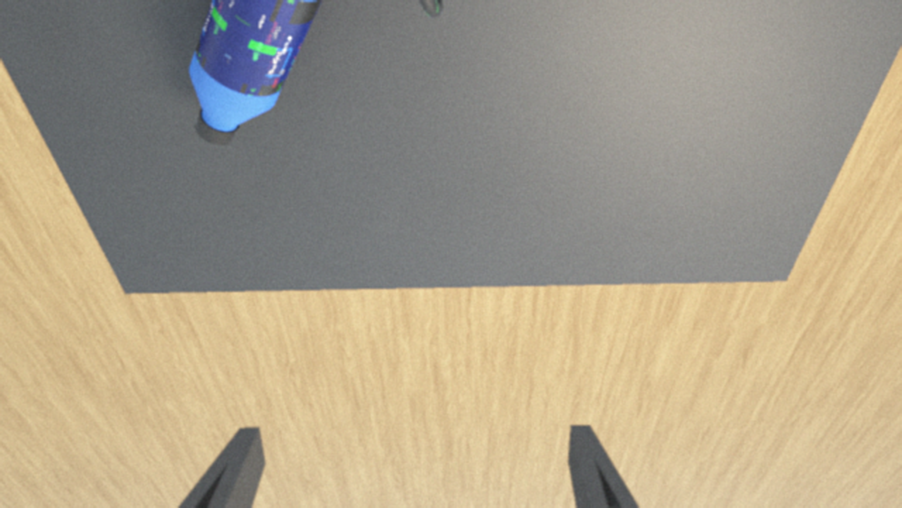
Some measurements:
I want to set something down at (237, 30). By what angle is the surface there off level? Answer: 19 degrees.
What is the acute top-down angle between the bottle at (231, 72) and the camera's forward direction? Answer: 31 degrees.
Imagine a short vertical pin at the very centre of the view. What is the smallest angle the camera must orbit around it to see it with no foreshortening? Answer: 44 degrees.
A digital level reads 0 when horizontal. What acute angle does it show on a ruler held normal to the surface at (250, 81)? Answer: 74 degrees.
